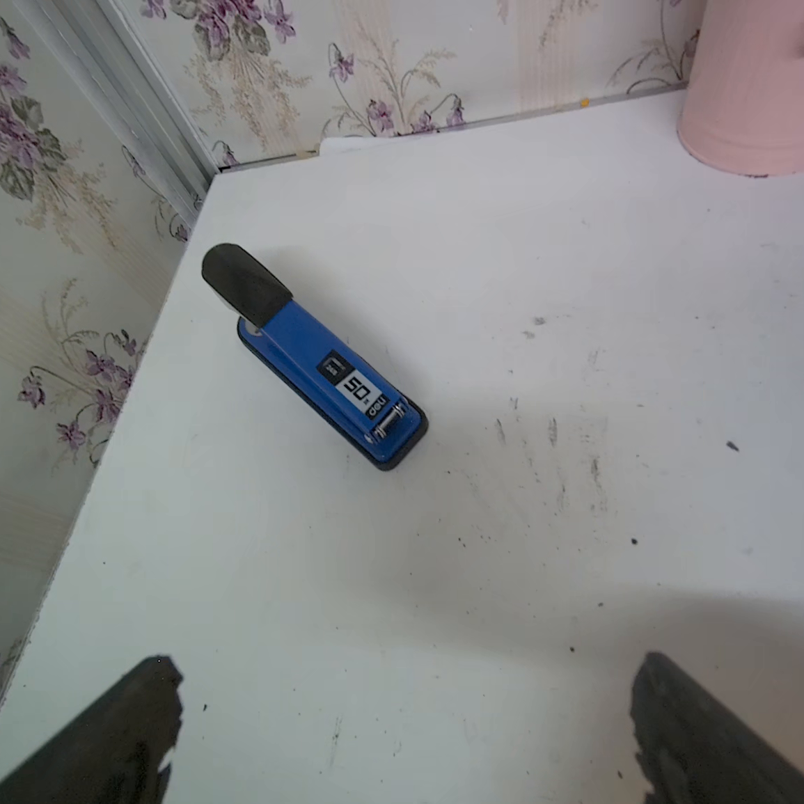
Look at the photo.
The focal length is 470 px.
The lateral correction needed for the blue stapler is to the left.
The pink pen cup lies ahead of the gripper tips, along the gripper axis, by 20.6 cm.
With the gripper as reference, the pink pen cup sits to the right.
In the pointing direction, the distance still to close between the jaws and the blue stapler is 15.4 cm.
